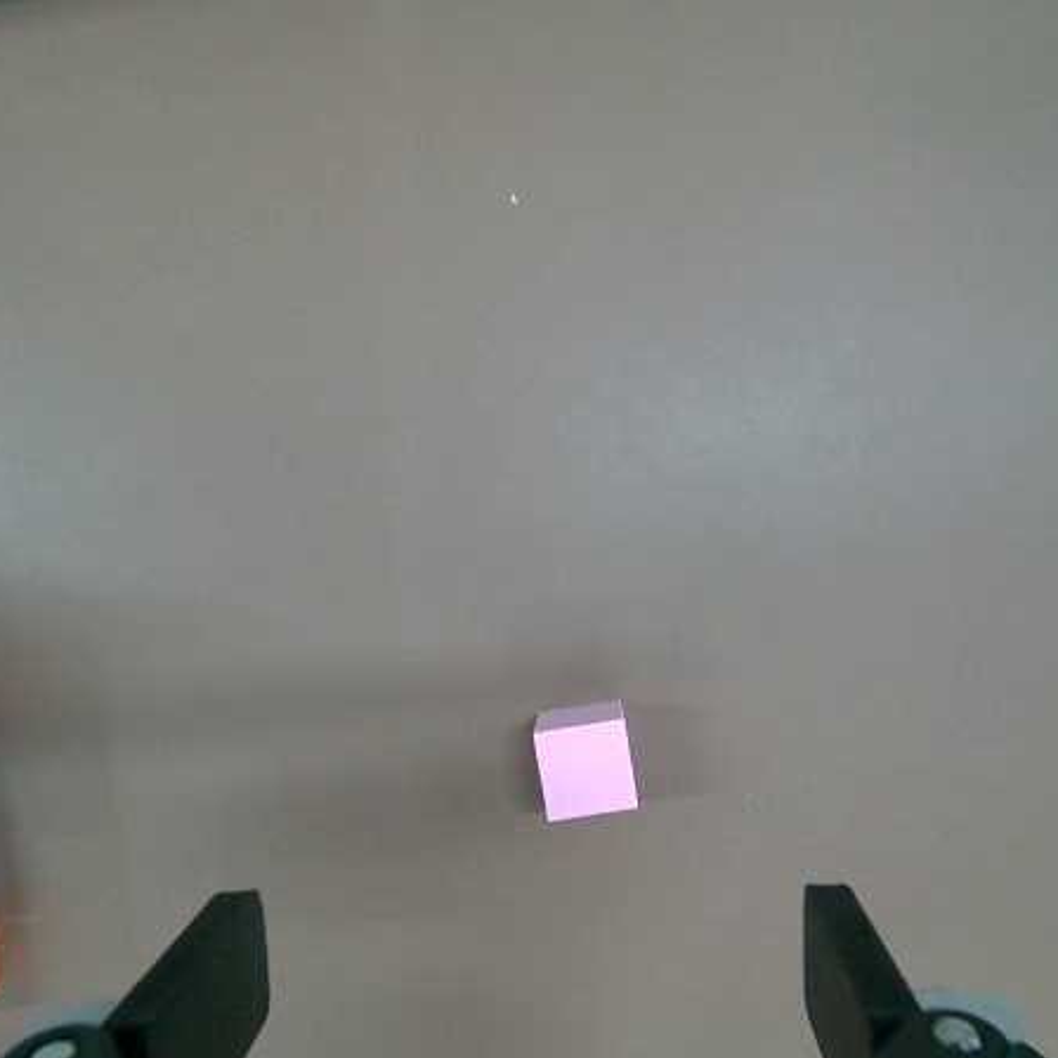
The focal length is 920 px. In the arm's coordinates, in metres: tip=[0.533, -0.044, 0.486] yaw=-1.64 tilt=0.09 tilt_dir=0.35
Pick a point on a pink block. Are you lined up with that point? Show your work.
Pink block: at (582, 745)
Where the gripper would land: (599, 628)
Error right in the image: about -0.010 m
Error up in the image: about -0.069 m
Image right, in the arm's axes = (cos(yaw), sin(yaw)) = (cos(-1.64), sin(-1.64)) = (-0.069, -0.998)
Image up, in the arm's axes = (-sin(yaw), cos(yaw)) = (0.998, -0.069)
Move = error right * image right + error up * image up = -0.010 * (-0.069, -0.998) + (-0.069) * (0.998, -0.069) = (-0.068, 0.015) m
Target = tip + move = (0.533, -0.044) + (-0.068, 0.015) = (0.465, -0.029) m
Length of the move = sqrt((-0.068)^2 + 0.015^2) = 0.070 m
Lined up (within 0.02 m)? 0.070 >= 0.02, so no
